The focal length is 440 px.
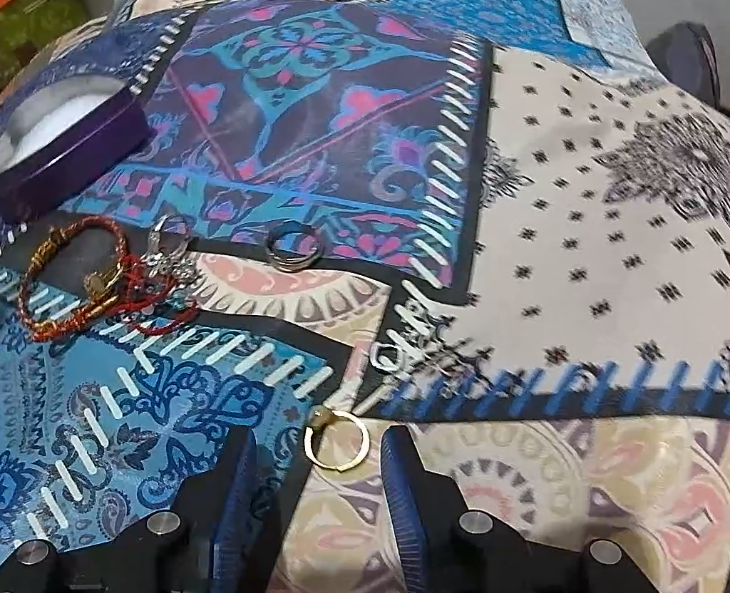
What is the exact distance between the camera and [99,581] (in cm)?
5.3

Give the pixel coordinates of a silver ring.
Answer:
(294, 246)

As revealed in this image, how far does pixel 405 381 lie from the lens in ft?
0.443

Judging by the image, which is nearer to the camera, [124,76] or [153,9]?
[124,76]

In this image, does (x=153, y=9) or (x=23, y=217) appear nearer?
(x=23, y=217)

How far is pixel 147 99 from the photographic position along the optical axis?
0.758ft

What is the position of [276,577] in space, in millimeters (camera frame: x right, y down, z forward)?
(-21, 73, 96)

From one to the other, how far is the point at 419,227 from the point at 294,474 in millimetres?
106

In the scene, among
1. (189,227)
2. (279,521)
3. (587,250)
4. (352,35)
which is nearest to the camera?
(279,521)

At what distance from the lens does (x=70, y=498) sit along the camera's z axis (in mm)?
99

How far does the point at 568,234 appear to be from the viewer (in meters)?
0.155

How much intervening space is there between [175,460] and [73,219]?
0.137m

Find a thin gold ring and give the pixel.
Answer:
(336, 440)

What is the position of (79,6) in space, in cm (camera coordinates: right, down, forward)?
(-107.3, -120.5, 119.0)

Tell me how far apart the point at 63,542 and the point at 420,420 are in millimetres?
113

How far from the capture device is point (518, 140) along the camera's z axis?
0.637 feet

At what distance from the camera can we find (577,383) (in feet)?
0.337

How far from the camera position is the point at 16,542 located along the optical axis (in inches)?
3.37

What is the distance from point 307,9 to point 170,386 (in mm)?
258
